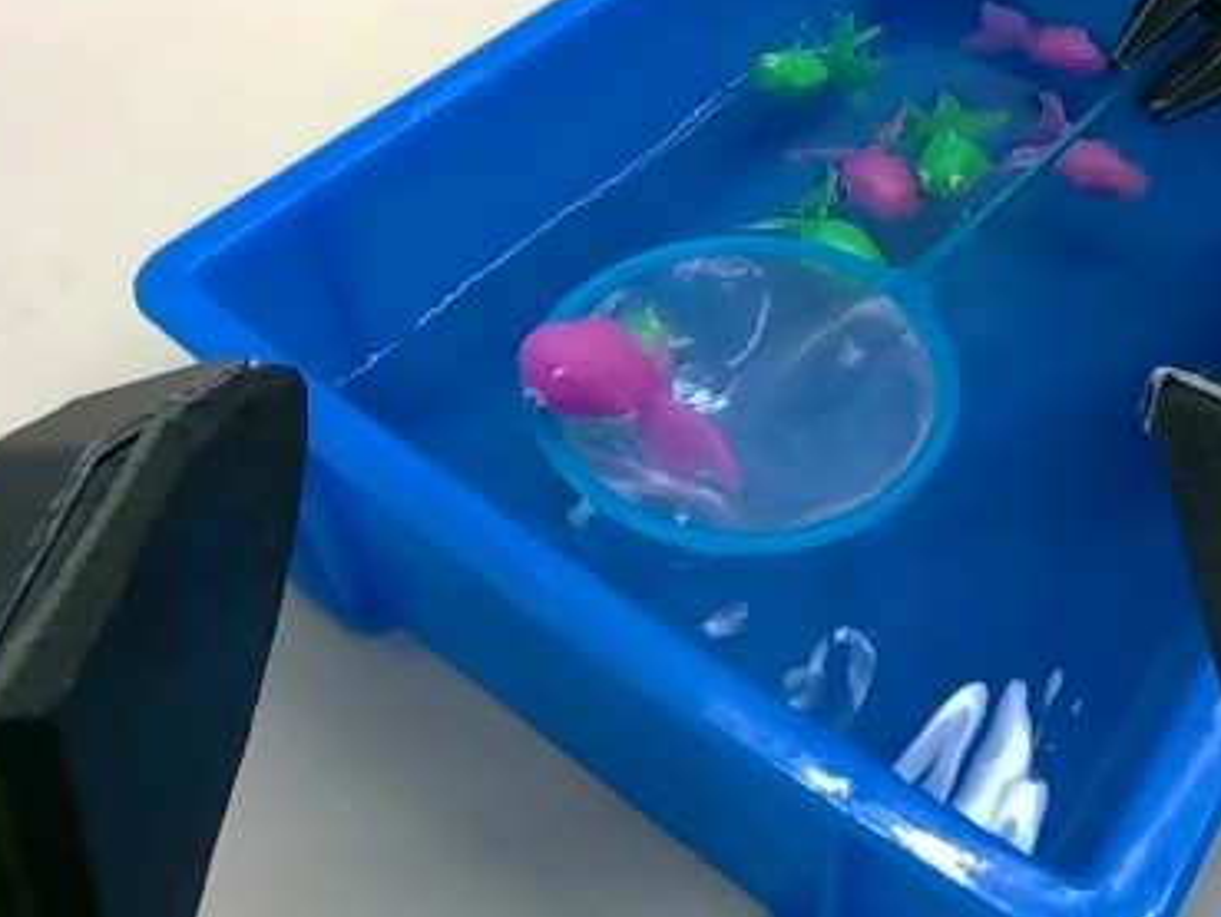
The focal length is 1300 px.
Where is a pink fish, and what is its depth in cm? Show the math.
Position in the image: (1086, 167)
Endpoints: (1068, 153), (1142, 190)
Apparent size = √((1142 - 1068)² + (190 - 153)²) = 83 px
Real size ≈ 2.1 cm
Distance from the camera = focal length × real size / apparent size = 1300 × 2.1 / 83 = 32.9 cm
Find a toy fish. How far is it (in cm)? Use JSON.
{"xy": [795, 71], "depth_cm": 35.1}
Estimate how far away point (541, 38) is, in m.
0.275
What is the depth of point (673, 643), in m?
0.178
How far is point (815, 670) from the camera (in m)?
0.238
